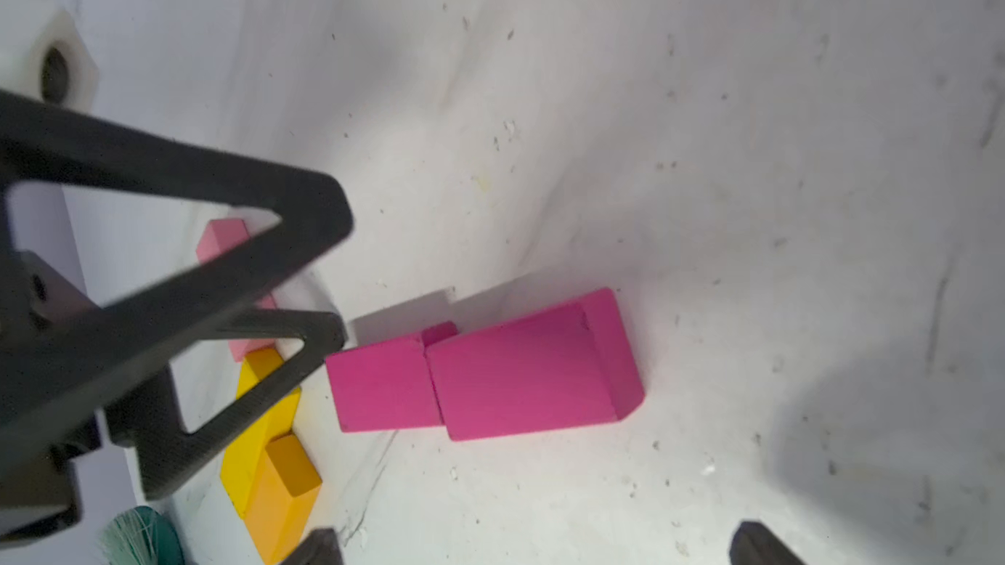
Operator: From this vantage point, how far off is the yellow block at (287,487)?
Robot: 22.7 centimeters, roughly.
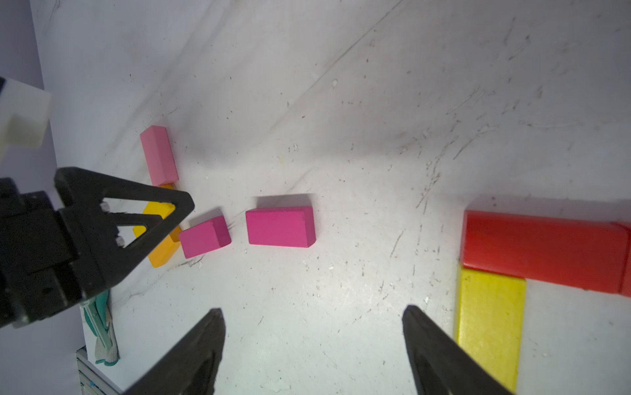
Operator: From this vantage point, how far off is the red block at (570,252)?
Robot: 10.8 centimeters, roughly.
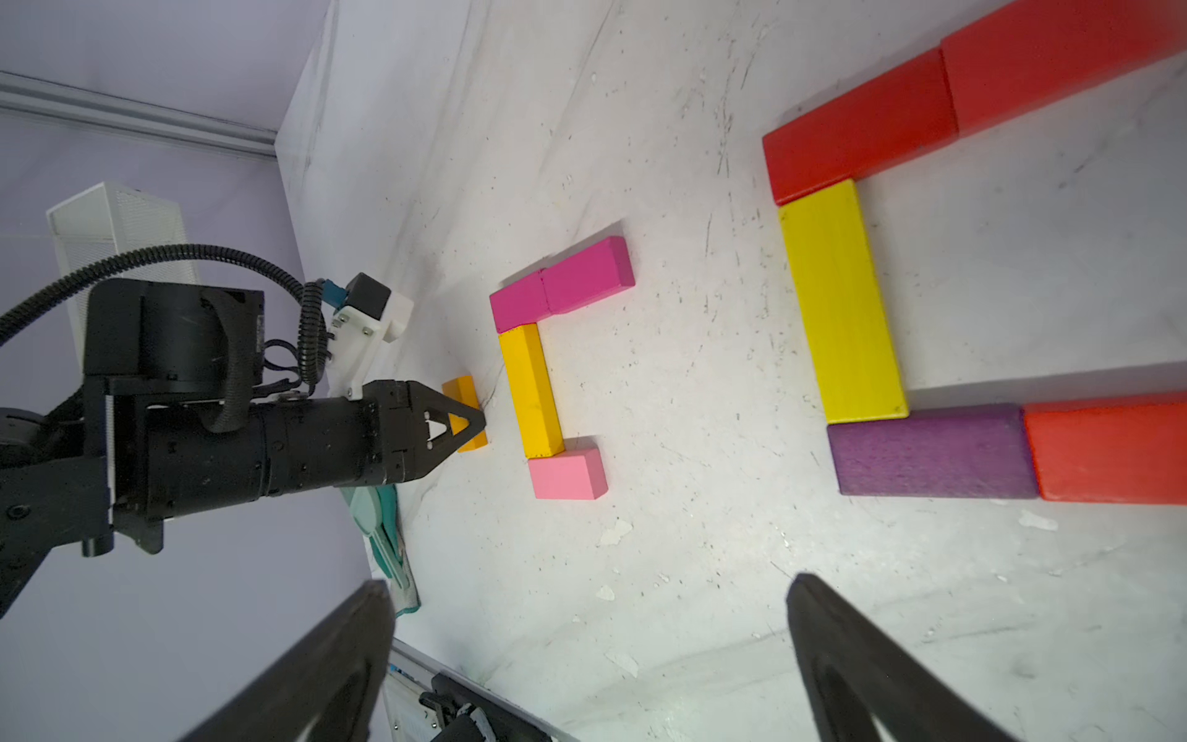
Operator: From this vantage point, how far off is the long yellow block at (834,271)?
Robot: 17.2 centimeters, roughly.
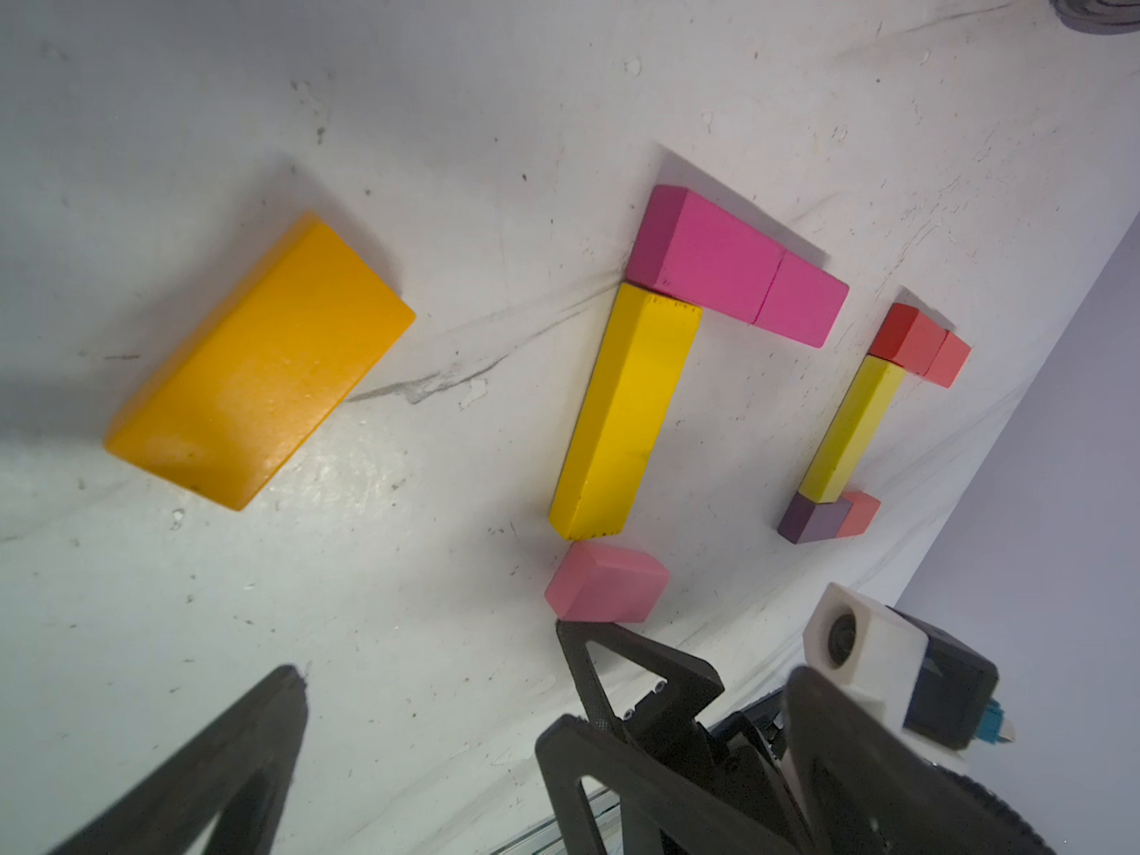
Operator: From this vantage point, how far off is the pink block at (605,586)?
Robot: 20.6 centimeters, roughly.
